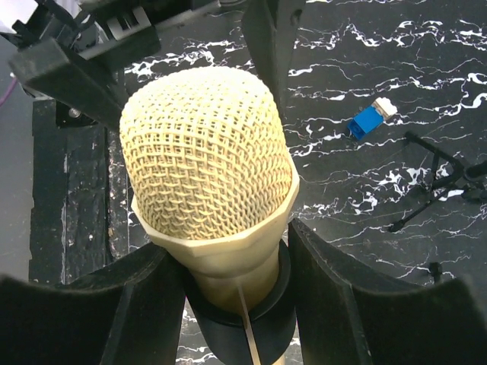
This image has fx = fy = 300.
Operator: How far would the fingers have to move in a straight line to touch the tripod stand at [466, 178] (cm)?
Robot: 37.4 cm.
Operator: Could you estimate how far the cream microphone is from the fingertips of the gripper (cm)?
Robot: 6.6 cm.
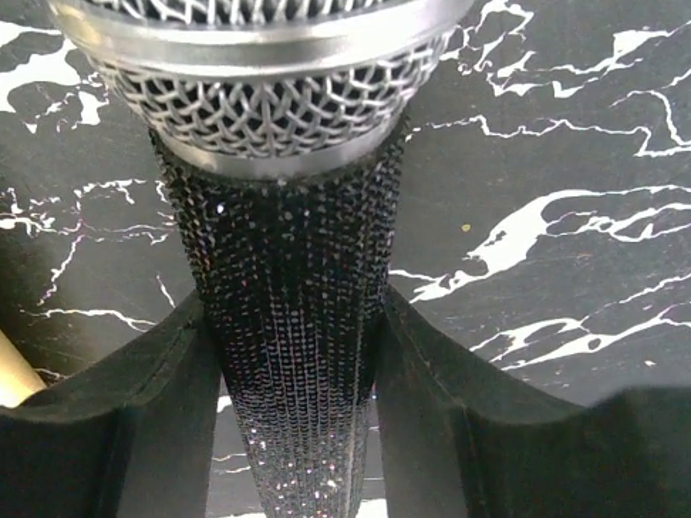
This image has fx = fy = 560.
Operator: How far would the fingers have to move in a straight line to touch the microphone (cm)?
Robot: 10.2 cm.
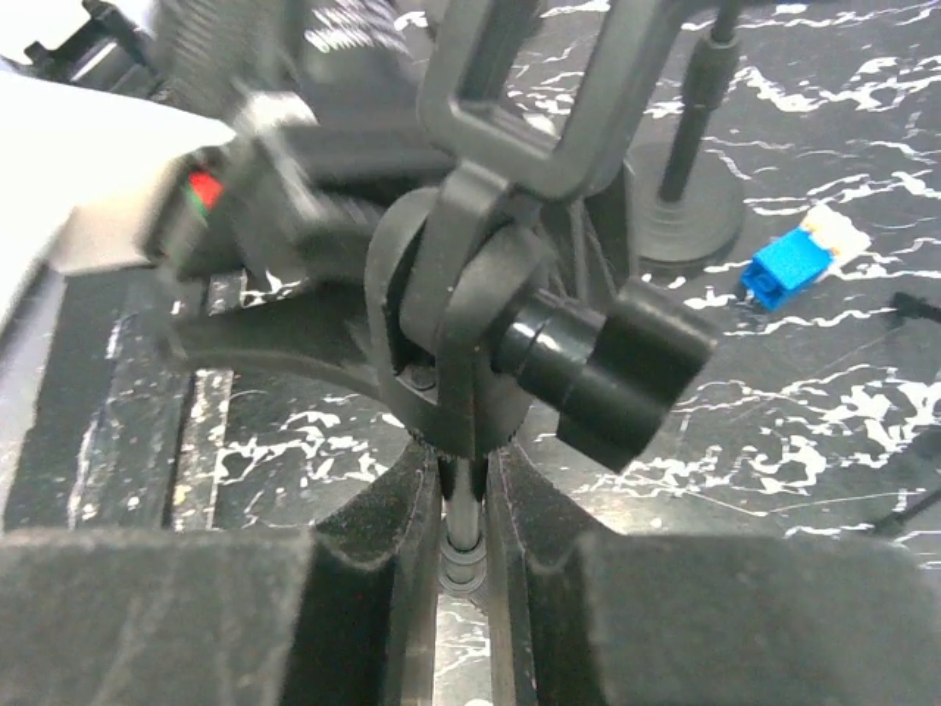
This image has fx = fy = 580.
Operator: How far would the fingers have to move in a straight line to touch the small blue block (cm)?
Robot: 30.8 cm.
